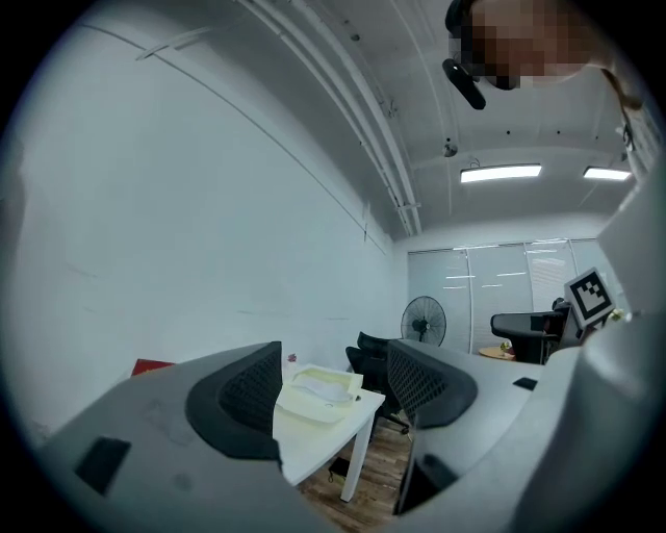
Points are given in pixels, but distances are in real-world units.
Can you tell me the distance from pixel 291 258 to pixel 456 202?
3.248 metres

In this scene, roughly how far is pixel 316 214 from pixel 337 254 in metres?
0.397

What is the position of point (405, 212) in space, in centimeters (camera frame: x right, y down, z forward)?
(109.8, -82.3, 227.6)

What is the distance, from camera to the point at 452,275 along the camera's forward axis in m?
2.280

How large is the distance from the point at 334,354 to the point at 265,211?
1.220m

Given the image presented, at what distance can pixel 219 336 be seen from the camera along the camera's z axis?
568 mm

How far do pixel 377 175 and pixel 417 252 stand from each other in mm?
1572

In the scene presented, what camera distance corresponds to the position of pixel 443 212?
8.573 feet

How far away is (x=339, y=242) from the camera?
143.5cm

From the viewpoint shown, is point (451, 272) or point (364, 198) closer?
point (364, 198)

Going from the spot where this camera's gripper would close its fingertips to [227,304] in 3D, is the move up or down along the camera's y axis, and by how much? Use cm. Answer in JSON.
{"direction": "down", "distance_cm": 12.6}

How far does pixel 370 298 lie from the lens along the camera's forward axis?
1929mm

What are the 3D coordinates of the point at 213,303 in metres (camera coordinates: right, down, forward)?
(-0.528, 0.167, 0.574)

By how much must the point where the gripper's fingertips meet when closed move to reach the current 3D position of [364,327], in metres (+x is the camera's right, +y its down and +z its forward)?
(0.337, 0.678, 1.642)

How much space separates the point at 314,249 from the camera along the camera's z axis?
1149 millimetres

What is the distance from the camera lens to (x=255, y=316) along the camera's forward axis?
28.80 inches

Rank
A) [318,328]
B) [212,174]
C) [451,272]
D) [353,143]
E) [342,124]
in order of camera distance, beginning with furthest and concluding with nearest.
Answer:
[451,272] > [353,143] > [342,124] > [318,328] > [212,174]

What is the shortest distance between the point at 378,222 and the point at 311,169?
59.69 inches

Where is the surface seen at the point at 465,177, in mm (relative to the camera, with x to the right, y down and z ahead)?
(1654, -1116, 1495)

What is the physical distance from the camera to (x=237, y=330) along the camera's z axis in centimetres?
64.6

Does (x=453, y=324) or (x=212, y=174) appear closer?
(x=212, y=174)

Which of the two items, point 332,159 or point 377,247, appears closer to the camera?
point 332,159

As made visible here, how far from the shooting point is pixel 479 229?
85.82 inches

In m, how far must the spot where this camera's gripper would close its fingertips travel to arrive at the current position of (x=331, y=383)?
0.751

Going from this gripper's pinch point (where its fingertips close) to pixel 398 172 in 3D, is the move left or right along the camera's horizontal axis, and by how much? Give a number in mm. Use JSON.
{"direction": "right", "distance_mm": 728}

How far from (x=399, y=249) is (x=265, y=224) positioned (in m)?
2.659

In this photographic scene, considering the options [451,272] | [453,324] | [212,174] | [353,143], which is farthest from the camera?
[451,272]
